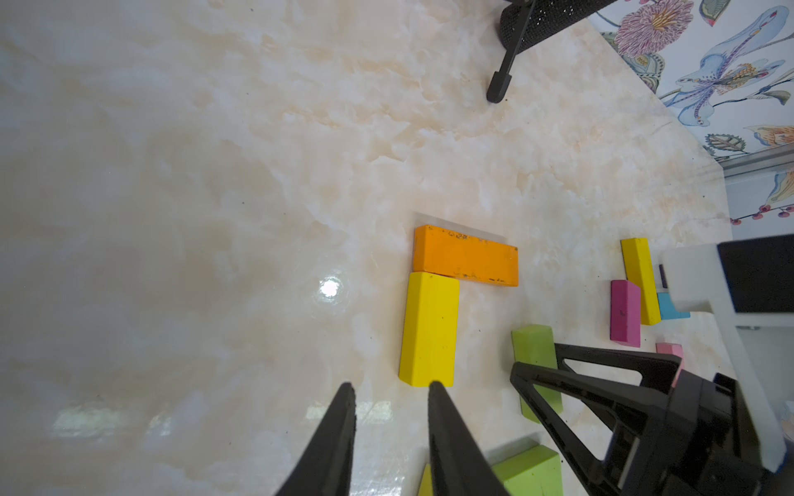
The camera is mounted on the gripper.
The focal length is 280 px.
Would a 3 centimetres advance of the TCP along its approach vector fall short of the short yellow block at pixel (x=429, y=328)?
yes

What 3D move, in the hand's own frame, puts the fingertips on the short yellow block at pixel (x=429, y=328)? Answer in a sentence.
It's 2.1 centimetres right, 2.7 centimetres down and 6.1 centimetres forward.

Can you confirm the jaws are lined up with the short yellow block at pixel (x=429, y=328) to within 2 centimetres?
no

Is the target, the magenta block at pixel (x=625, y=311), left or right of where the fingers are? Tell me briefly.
Right, I think.

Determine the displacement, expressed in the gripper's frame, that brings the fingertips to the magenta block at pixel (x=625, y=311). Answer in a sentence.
Using the gripper's own axes, the move from the fingertips to the magenta block at pixel (x=625, y=311) is 23.5 centimetres right, 9.7 centimetres down and 15.9 centimetres forward.

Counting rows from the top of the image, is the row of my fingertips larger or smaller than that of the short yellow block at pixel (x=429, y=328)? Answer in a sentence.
The row number is larger for the fingertips.

